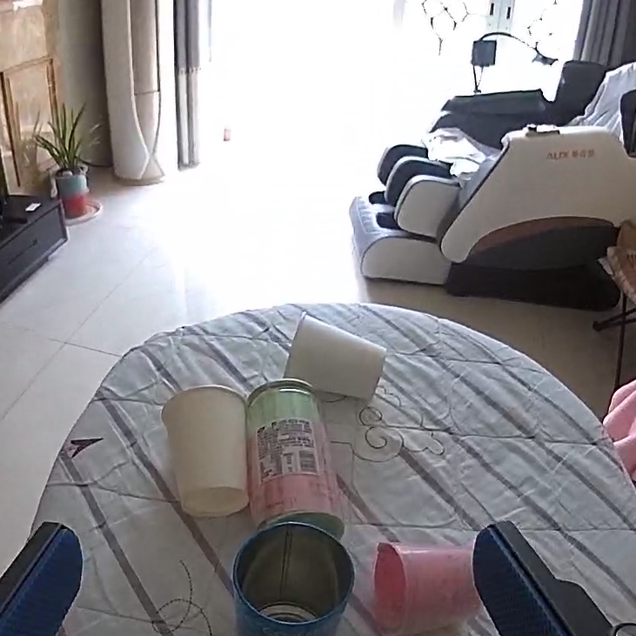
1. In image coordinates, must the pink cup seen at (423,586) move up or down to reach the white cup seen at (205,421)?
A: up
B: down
A
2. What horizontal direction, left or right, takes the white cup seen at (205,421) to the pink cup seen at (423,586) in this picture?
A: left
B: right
B
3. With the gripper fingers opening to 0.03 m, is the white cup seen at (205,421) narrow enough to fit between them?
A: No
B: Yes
A
